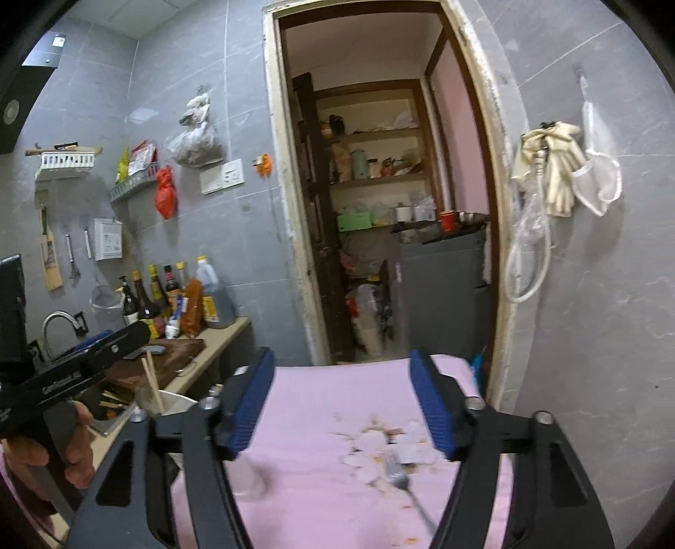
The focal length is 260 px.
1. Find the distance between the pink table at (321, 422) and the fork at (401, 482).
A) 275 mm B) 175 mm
B
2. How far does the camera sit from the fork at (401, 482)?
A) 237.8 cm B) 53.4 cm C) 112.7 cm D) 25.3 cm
D
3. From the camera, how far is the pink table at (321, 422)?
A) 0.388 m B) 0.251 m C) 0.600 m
A
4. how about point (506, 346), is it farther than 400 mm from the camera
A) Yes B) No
A
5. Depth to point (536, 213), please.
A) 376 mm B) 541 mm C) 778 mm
B
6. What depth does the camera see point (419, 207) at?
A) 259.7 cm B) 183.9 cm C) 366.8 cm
B
